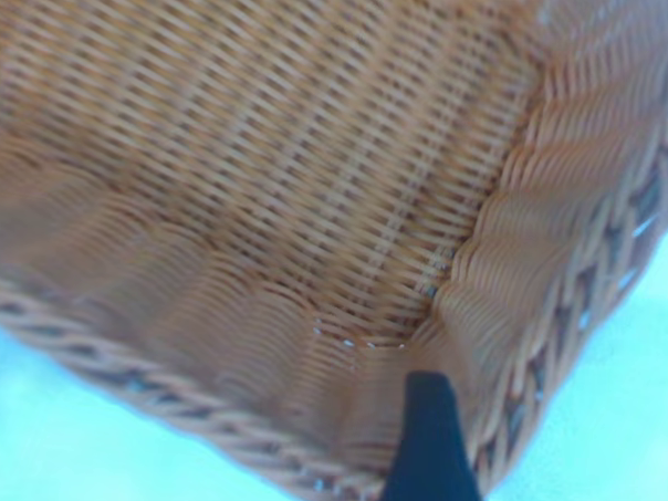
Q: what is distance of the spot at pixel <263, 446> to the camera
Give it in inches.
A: around 7.4 inches
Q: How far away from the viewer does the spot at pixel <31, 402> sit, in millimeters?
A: around 289 millimeters
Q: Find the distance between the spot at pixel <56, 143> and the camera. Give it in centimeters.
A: around 26.6 centimeters
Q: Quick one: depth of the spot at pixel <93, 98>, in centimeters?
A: around 26.4 centimeters
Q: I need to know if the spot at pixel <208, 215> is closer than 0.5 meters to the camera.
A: yep
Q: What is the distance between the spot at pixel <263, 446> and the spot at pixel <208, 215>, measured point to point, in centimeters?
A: around 10.6 centimeters
